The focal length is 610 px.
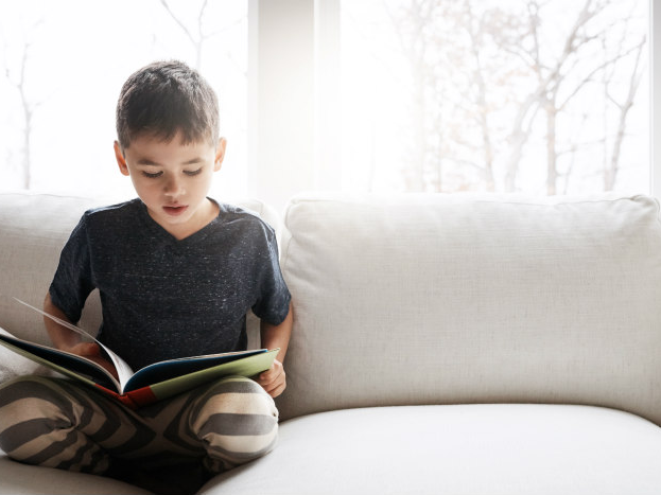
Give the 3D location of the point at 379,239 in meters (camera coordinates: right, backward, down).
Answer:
(0.10, -1.25, -0.02)

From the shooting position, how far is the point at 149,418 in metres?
0.98

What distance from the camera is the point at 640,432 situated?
1017mm

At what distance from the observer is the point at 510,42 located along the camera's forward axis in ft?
6.49

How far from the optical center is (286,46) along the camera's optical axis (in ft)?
6.11

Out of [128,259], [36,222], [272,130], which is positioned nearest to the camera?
[128,259]

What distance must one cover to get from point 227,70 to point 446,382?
4.38ft

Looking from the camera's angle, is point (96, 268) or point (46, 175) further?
point (46, 175)

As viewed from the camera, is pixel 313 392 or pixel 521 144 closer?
pixel 313 392

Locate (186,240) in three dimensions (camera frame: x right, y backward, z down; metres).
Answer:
(-0.26, -1.11, -0.01)

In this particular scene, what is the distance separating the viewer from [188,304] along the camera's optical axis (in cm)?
111

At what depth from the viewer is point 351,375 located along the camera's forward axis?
1190mm

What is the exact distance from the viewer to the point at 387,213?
4.25 feet

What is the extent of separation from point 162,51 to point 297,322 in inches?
50.2

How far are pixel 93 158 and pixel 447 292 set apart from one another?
4.74 ft

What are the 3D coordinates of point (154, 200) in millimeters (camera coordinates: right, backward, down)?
(-293, -1014, -78)

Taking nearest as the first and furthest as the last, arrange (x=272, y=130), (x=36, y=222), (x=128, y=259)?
(x=128, y=259) < (x=36, y=222) < (x=272, y=130)

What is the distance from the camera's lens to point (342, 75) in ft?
6.52

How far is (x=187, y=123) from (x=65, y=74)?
1373 mm

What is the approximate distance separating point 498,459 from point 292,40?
1412 millimetres

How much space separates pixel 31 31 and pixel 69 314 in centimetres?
145

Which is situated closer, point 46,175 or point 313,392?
point 313,392

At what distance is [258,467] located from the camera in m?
0.90
